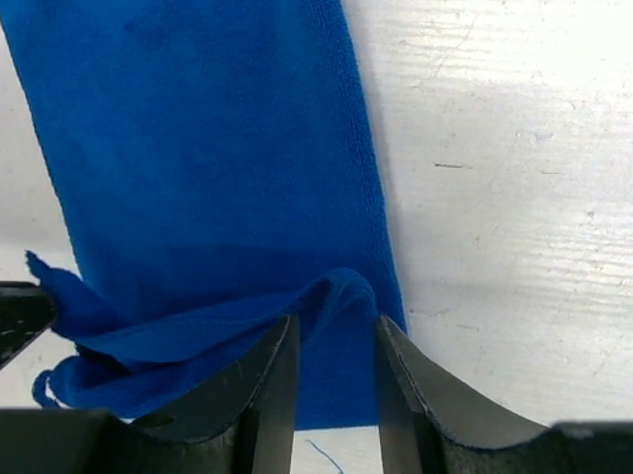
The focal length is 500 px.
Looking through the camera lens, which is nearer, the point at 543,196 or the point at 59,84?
the point at 543,196

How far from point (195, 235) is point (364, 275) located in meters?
0.07

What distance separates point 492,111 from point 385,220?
0.05 meters

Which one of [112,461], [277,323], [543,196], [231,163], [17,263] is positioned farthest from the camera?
[17,263]

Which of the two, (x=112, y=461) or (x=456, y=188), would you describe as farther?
(x=456, y=188)

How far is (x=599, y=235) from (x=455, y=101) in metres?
0.07

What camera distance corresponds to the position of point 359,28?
17.7cm

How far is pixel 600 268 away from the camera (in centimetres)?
17.4

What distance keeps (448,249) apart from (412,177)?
0.100 feet

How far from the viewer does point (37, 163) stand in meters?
0.23

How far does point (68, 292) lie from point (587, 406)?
20.1 cm

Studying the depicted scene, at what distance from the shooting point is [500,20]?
0.538ft

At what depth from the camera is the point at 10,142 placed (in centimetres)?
23.2

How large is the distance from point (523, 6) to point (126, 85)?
148 millimetres

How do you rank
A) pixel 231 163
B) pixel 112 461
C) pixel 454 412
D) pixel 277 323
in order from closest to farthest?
pixel 112 461 → pixel 454 412 → pixel 277 323 → pixel 231 163

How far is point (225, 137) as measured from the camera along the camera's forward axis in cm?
19.6

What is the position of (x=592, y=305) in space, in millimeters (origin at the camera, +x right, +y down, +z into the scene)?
(102, 25, 178)

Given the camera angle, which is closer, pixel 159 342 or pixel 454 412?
pixel 454 412

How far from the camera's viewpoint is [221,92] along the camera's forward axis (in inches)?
7.57

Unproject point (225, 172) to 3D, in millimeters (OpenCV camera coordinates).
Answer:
(-35, -25, 199)

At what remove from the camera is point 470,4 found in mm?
165

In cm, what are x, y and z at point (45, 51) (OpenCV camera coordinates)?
(-10.9, -7.5, 21.0)

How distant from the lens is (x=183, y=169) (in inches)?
8.07
